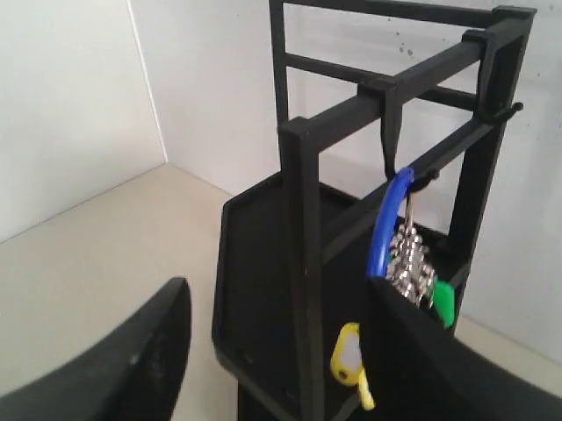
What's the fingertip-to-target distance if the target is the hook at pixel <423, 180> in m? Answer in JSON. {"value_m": 0.129}
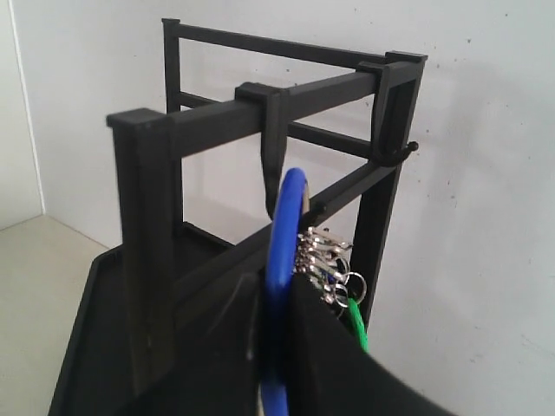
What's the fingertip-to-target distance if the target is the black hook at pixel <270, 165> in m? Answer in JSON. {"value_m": 0.050}
